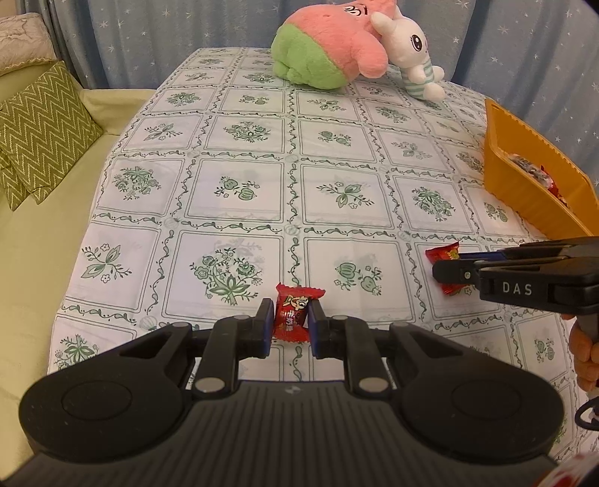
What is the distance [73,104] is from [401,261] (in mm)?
1061

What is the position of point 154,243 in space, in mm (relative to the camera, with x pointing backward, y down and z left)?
(-204, 5, 110)

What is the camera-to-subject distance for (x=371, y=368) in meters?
0.067

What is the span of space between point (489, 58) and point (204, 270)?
2.827ft

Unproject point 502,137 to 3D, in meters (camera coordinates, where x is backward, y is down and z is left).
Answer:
(-0.352, -0.168, -0.355)

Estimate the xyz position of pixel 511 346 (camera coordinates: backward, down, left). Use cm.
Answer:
(-17.8, 9.7, -19.6)

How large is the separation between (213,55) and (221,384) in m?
0.591

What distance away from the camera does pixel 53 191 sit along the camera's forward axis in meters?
0.639

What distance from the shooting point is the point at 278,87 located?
1.239 feet

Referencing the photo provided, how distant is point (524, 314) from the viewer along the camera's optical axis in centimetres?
19.7

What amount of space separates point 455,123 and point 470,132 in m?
0.031

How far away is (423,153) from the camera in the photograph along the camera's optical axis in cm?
31.2

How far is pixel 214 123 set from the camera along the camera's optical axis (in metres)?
0.302

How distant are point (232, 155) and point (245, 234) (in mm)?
98

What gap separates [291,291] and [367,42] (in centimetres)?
33.9

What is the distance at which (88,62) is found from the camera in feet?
2.309

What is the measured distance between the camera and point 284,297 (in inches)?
6.02

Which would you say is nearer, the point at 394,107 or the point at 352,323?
the point at 352,323

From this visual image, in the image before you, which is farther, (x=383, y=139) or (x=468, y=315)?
(x=383, y=139)

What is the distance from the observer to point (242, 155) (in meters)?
0.272

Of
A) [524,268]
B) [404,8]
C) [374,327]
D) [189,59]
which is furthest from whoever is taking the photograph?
[404,8]

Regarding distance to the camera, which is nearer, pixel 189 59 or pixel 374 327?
pixel 374 327

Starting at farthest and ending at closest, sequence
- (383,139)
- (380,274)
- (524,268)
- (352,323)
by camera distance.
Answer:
(383,139), (380,274), (524,268), (352,323)
